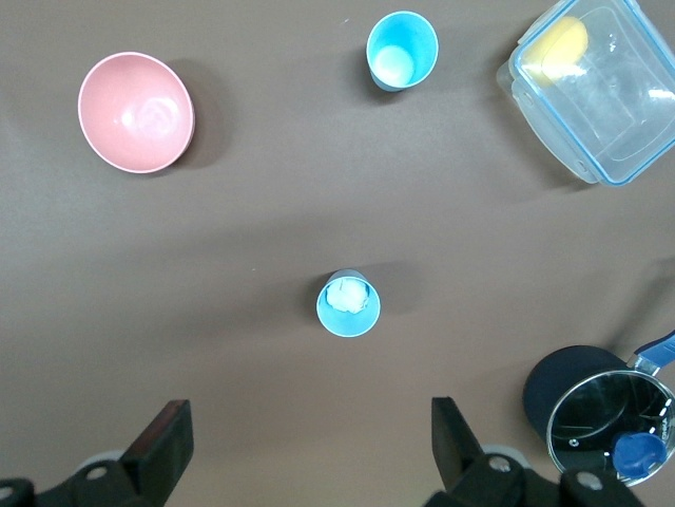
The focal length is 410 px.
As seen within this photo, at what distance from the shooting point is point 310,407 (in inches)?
24.19

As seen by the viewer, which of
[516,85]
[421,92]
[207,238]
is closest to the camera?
[516,85]

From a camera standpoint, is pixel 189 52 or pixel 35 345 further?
pixel 35 345

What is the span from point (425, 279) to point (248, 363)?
28.5 cm

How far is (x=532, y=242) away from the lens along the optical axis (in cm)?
56.1

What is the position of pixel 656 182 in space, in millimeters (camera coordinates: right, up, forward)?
(425, 98, 543)

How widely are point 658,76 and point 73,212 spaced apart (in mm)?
769

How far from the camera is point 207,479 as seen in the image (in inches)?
25.24

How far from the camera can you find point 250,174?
543mm

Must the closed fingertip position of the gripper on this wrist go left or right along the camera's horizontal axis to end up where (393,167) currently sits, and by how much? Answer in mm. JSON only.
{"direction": "right", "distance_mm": 82}

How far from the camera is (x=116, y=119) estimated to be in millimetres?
508

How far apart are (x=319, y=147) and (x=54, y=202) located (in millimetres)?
368

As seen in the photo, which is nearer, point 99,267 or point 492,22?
point 492,22

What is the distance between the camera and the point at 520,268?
0.569 metres

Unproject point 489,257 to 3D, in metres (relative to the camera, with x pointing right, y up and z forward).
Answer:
(0.208, -0.003, 0.565)

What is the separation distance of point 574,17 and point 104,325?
729mm

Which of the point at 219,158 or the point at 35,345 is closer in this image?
the point at 219,158

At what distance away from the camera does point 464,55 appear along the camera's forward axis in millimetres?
512

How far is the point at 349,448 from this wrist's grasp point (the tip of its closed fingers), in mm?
524

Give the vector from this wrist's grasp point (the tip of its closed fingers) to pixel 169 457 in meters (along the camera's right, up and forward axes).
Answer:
(-0.044, -0.005, -0.034)

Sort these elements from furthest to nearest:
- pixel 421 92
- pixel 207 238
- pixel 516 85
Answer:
pixel 207 238 > pixel 421 92 > pixel 516 85

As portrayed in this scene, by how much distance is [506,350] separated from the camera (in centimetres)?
59.4

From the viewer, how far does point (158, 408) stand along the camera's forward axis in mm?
615

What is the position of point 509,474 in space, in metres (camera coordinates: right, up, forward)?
(0.042, -0.054, 0.100)

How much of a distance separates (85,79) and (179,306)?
0.307 m

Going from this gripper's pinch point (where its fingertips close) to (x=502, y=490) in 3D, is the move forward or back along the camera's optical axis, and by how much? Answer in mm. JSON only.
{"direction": "back", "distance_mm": 70}

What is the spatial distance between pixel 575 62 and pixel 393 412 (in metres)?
0.526
